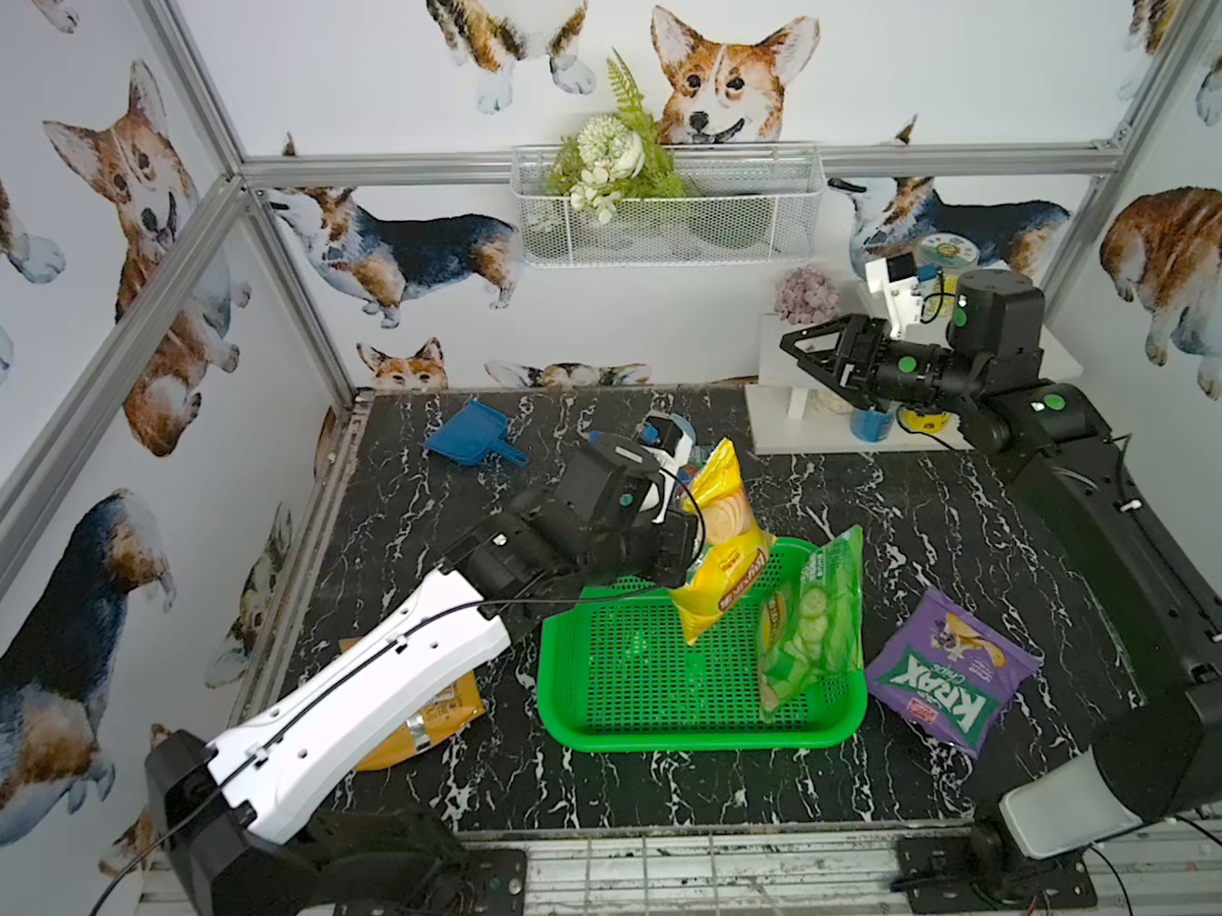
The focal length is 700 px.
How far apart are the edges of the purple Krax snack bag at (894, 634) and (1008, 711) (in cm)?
15.4
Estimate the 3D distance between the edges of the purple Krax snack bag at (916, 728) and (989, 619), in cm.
19.1
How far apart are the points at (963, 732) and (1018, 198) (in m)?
0.75
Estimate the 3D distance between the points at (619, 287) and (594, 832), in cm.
77.0
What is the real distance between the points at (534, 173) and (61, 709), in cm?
78.0
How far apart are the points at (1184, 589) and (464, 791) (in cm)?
74.4
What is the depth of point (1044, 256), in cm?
109.9
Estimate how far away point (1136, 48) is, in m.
0.86
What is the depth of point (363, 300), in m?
1.13
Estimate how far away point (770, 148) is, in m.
0.95
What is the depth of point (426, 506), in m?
1.09
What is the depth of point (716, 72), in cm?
88.3
